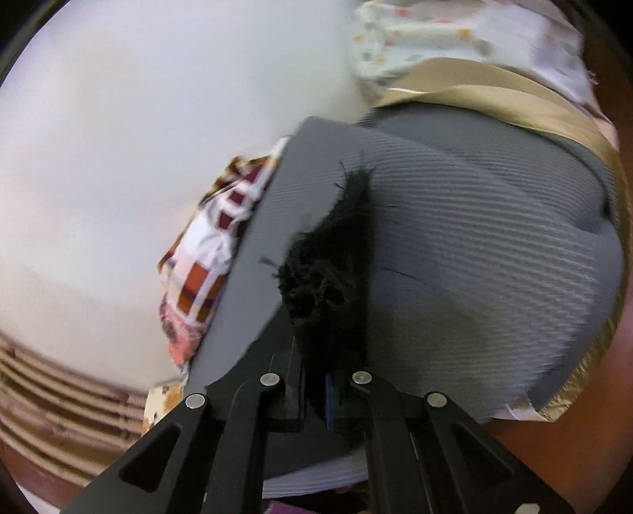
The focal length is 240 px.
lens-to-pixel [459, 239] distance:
0.125 metres.
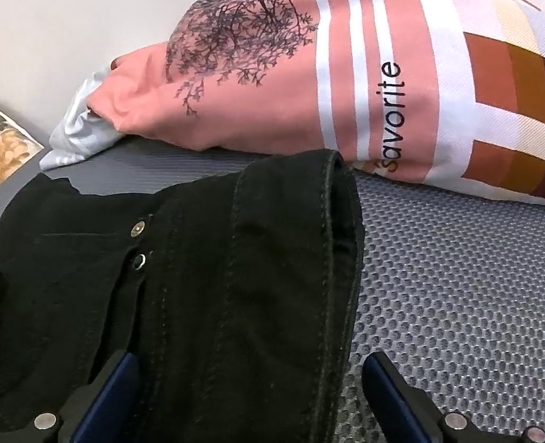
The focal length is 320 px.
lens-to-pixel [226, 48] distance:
0.243 metres.
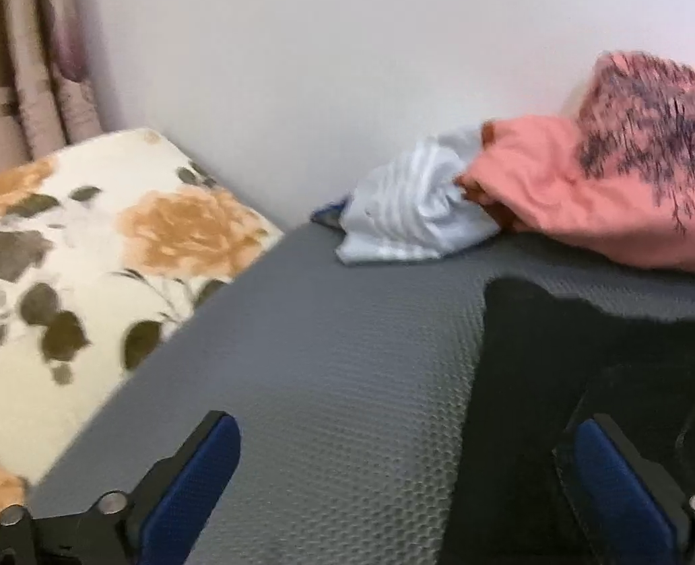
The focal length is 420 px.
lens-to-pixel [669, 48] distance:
0.297 metres.
